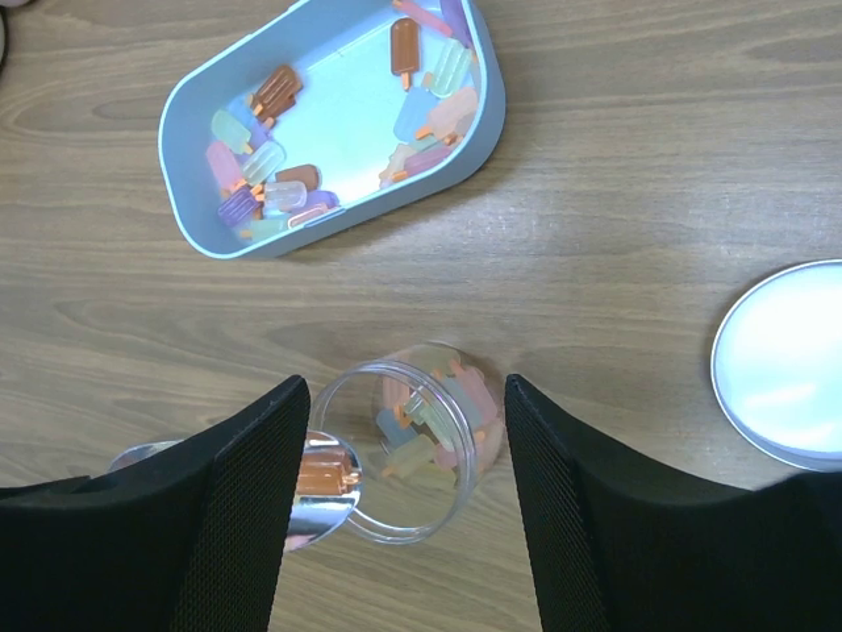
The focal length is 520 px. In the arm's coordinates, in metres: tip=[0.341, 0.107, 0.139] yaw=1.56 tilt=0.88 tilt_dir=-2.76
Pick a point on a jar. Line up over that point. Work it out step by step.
Jar: at (416, 411)
Where the gripper would land: (515, 340)
Offset right in the image ~ -0.049 m
Offset up in the image ~ -0.038 m
Image right, in the arm's axes = (cos(yaw), sin(yaw)) = (cos(1.56), sin(1.56)) = (0.011, 1.000)
Image up, in the arm's axes = (-sin(yaw), cos(yaw)) = (-1.000, 0.011)
Move = offset right * image right + offset up * image up = -0.049 * (0.011, 1.000) + (-0.038) * (-1.000, 0.011) = (0.037, -0.049) m
Goal = tip + move = (0.341, 0.107) + (0.037, -0.049) = (0.378, 0.058) m
Length of the move = sqrt(0.037**2 + (-0.049)**2) = 0.061 m
Lined up before the move (within 0.02 m)? 0.061 >= 0.02, so no
